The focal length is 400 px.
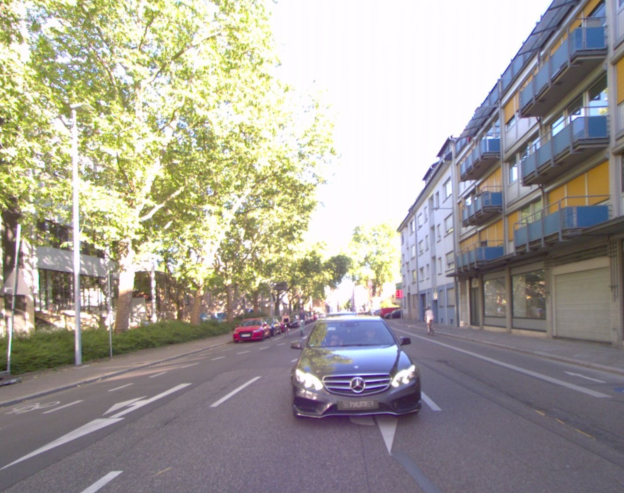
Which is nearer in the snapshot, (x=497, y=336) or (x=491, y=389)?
(x=491, y=389)

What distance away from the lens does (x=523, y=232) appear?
15.3 m

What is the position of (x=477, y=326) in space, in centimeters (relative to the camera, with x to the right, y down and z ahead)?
(1058, 515, 2438)

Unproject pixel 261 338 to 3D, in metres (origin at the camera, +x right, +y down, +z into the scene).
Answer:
(-2.93, 5.49, 23.14)

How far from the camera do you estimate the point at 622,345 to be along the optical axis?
37.3 feet

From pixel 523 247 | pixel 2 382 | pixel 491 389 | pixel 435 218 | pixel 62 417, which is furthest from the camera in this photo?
pixel 435 218

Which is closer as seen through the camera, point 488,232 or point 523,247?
point 523,247

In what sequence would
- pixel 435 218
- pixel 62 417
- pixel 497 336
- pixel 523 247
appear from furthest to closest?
1. pixel 435 218
2. pixel 497 336
3. pixel 523 247
4. pixel 62 417

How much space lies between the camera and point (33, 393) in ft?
30.8

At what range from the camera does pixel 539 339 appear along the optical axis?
1656 cm

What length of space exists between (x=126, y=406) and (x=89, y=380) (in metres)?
4.43

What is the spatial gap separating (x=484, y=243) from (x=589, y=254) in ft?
22.6

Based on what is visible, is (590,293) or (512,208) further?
(512,208)

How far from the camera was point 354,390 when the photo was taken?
4.81m

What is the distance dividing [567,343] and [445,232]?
1850 cm

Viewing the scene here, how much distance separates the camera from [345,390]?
488cm

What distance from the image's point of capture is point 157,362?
15033mm

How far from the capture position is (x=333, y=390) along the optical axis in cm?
482

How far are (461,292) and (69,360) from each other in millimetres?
23583

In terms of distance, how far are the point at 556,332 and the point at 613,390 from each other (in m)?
8.91

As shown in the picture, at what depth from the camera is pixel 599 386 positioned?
777cm

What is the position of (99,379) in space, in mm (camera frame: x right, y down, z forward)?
(-6091, 3873, 11301)

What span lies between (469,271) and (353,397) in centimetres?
1895
